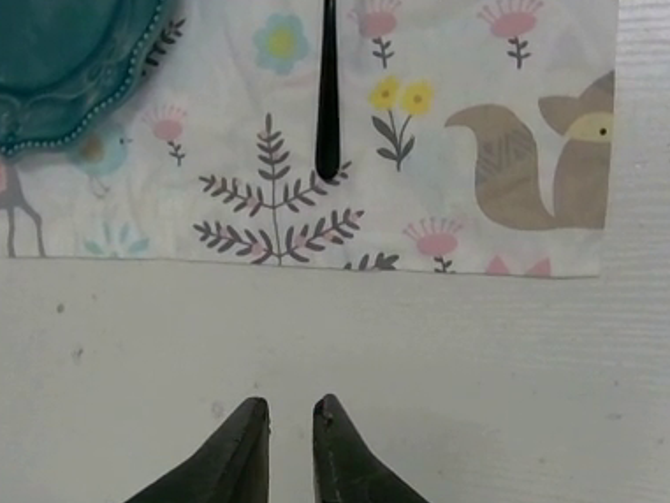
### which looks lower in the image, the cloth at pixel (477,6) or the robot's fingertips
the robot's fingertips

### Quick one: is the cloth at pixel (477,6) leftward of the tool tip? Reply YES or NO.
NO

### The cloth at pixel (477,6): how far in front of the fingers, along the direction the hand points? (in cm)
19.6 cm

